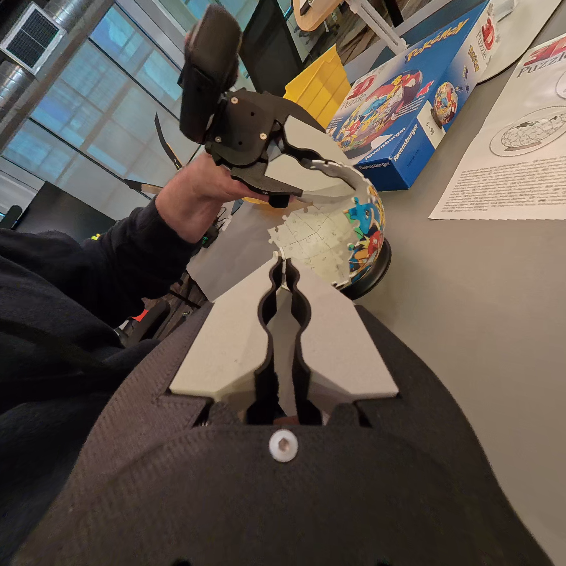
further back: the spot at pixel (461,175) or the spot at pixel (227,467) = spot at pixel (461,175)
further back: the spot at pixel (447,321) or the spot at pixel (232,271) = spot at pixel (232,271)
further back: the spot at pixel (175,31) or the spot at pixel (332,303) = spot at pixel (175,31)
distance camera to the spot at pixel (62,324) (centimeters) = 23.7
the spot at pixel (227,467) ↔ the spot at pixel (332,303) distance (centimeters) = 6.4
